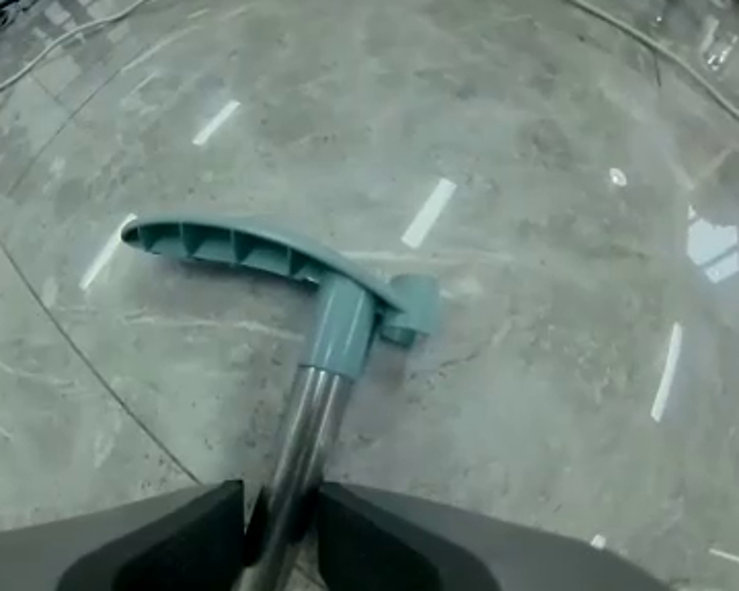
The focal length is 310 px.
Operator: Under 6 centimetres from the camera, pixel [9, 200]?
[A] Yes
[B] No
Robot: B
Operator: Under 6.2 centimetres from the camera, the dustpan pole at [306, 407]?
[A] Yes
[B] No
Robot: B
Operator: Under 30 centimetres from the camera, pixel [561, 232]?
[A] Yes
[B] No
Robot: A
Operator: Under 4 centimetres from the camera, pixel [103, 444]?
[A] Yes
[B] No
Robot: B
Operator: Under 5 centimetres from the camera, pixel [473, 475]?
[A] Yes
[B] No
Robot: B
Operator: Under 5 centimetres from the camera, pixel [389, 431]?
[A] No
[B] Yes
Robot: A
